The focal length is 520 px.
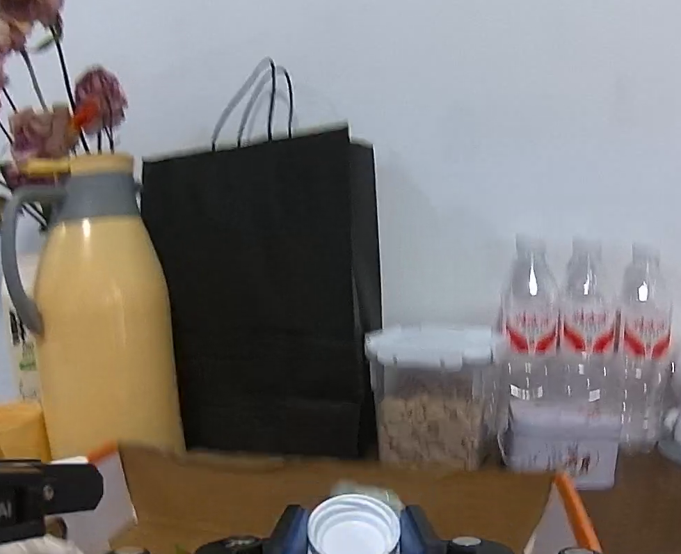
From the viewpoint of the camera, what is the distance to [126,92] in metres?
0.679

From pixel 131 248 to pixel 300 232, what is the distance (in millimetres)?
159

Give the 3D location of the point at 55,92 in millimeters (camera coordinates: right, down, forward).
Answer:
(-454, -327, 719)

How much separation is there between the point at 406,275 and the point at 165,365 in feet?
0.921

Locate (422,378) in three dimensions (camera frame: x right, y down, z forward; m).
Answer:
(0.073, 0.089, 0.448)

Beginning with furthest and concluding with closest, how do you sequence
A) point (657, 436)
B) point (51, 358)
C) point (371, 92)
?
point (371, 92) > point (657, 436) > point (51, 358)

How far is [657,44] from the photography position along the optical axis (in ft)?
1.607

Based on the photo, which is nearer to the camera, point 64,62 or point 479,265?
point 479,265

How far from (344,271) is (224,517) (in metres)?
0.242

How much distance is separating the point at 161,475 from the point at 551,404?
0.360 m

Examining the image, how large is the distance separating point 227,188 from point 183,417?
0.256 meters

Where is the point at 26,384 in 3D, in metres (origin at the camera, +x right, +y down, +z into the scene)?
(-0.371, 0.107, 0.521)

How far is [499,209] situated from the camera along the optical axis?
55.5cm

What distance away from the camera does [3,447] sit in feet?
1.273

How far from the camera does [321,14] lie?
59.7cm

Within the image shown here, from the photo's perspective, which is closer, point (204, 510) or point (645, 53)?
point (204, 510)

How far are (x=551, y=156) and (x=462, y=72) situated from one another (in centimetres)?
13.9

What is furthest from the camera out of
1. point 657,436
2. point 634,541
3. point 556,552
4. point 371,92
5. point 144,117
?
point 144,117

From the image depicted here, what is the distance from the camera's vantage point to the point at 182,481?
1.150 feet

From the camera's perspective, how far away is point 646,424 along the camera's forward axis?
477 millimetres

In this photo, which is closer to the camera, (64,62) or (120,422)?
(120,422)

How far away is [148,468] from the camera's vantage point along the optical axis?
1.169 ft

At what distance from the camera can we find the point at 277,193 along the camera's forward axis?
0.505 metres
